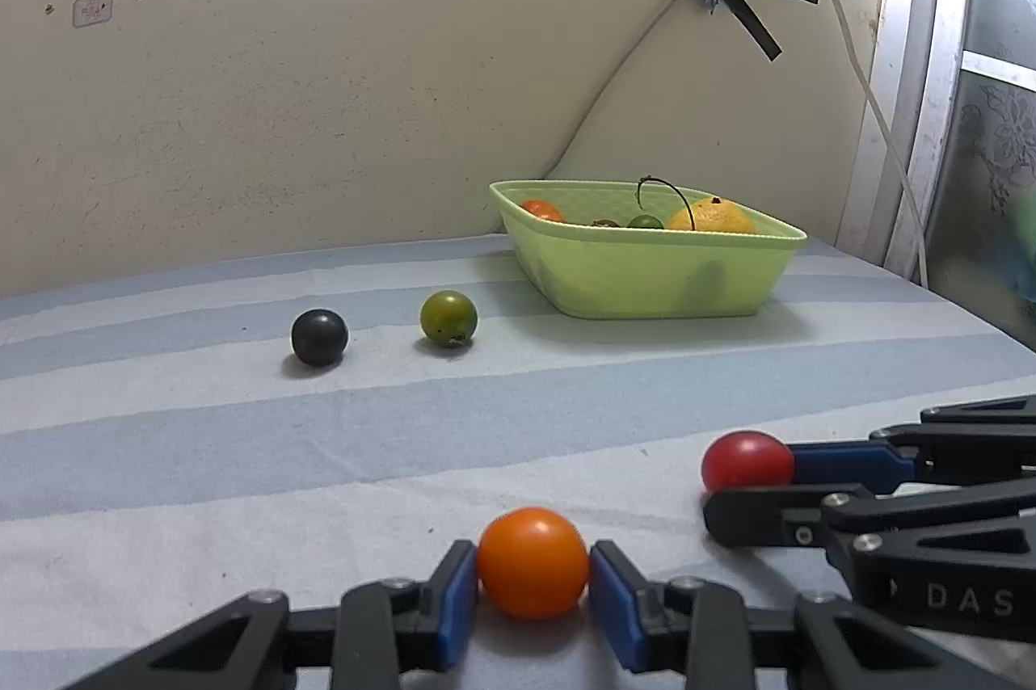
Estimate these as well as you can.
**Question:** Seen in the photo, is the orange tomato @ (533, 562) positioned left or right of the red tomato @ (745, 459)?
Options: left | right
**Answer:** left

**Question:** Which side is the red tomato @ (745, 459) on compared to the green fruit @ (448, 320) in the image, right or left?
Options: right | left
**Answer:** right

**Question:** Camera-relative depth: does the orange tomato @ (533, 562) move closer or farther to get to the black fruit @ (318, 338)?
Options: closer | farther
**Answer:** farther

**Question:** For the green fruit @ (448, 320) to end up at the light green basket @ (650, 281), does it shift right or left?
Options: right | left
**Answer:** right

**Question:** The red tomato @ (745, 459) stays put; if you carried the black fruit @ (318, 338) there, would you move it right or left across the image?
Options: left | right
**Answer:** right

